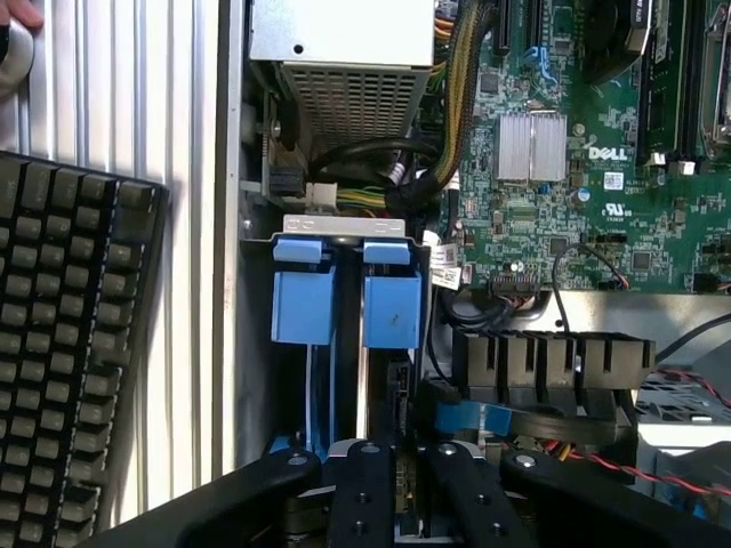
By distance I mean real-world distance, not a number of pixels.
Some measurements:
Going straight from the point at (248, 266) to the point at (258, 476) covers 0.083 meters.
The distance of the point at (378, 518) from the point at (395, 349) is about 0.095 meters.
From the lens, the point at (596, 309) is about 0.321 meters away.
The point at (266, 292) appears at a camera distance of 0.184 meters.
